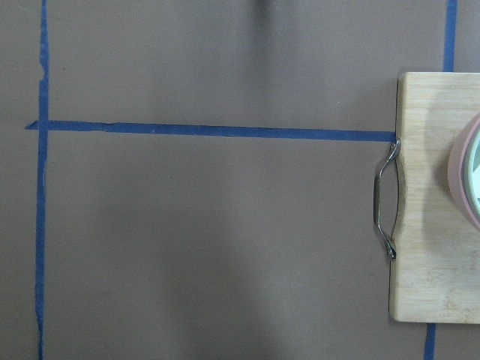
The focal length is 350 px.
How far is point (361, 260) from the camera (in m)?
0.349
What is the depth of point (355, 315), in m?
0.351
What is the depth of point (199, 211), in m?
0.353
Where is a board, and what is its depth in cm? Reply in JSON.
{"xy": [436, 268], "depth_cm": 33.1}
